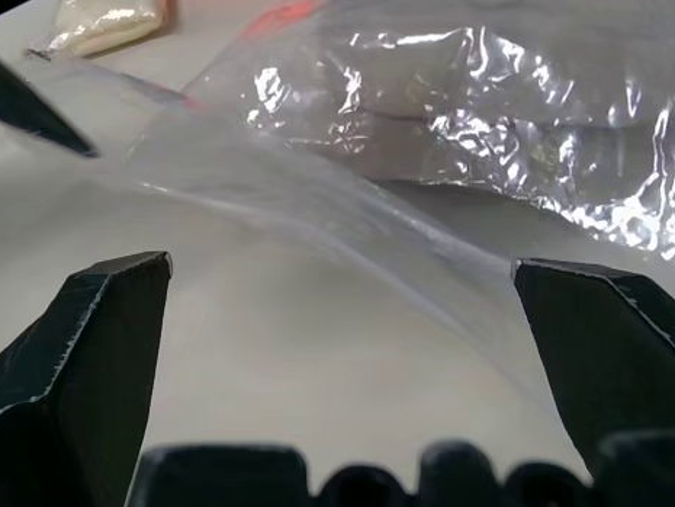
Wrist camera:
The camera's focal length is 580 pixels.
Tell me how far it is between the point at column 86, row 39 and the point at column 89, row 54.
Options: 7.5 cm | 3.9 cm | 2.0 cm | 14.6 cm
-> 2.0 cm
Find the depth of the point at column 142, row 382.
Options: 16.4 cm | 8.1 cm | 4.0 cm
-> 8.1 cm
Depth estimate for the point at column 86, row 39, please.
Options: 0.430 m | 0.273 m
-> 0.430 m
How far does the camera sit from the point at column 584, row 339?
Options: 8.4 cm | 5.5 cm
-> 8.4 cm
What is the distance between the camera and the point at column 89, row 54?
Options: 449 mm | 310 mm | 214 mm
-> 449 mm
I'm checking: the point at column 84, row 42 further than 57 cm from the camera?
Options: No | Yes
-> No
